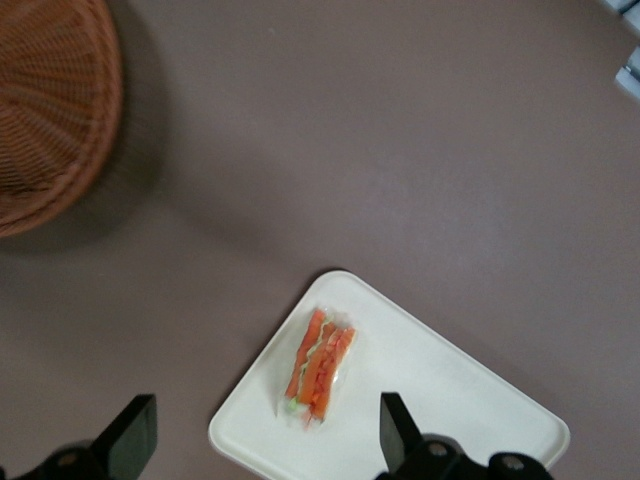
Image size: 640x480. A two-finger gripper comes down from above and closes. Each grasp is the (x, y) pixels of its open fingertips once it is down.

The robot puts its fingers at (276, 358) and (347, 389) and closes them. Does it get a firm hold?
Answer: Yes

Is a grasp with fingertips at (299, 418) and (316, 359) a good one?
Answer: No

